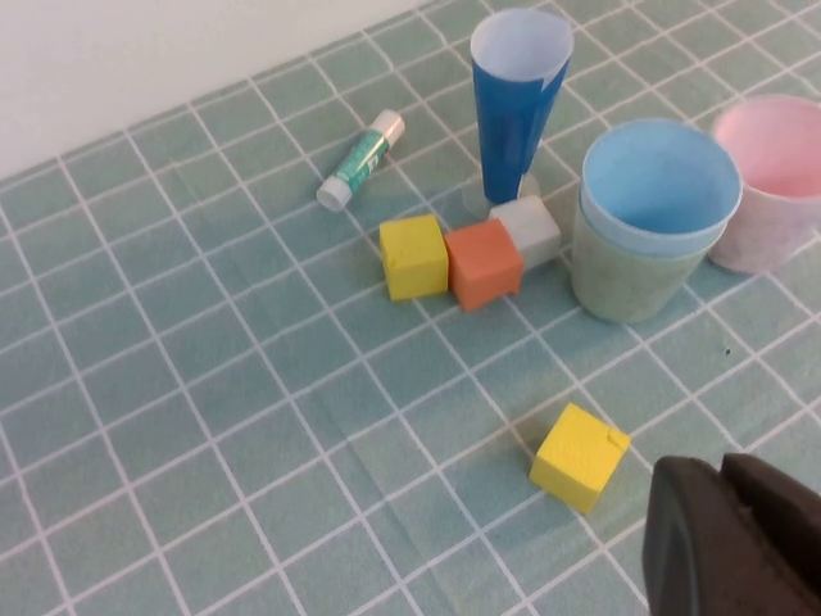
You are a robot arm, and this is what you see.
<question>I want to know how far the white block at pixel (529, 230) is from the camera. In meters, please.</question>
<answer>Close to 0.463 meters.</answer>
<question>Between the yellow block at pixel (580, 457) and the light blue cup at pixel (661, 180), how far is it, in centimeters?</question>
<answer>Estimated: 16.0 centimeters.</answer>
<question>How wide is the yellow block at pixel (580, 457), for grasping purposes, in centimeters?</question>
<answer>roughly 3.5 centimeters</answer>
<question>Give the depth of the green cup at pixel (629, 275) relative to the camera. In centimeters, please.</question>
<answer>The green cup at pixel (629, 275) sits about 40.6 centimeters away.</answer>
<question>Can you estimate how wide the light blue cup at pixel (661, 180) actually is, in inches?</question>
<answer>The light blue cup at pixel (661, 180): about 3.0 inches.</answer>
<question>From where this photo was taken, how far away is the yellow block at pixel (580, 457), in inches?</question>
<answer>Somewhere near 15.0 inches.</answer>
